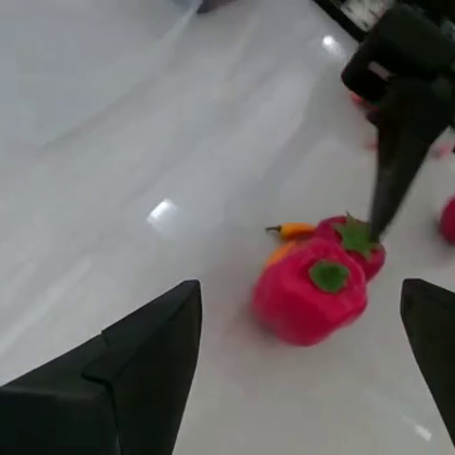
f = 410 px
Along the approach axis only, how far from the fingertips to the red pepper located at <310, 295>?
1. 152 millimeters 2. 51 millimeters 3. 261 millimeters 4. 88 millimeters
1

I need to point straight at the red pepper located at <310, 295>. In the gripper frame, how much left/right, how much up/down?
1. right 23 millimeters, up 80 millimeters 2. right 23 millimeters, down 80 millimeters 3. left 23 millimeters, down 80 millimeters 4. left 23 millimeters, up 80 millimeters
2

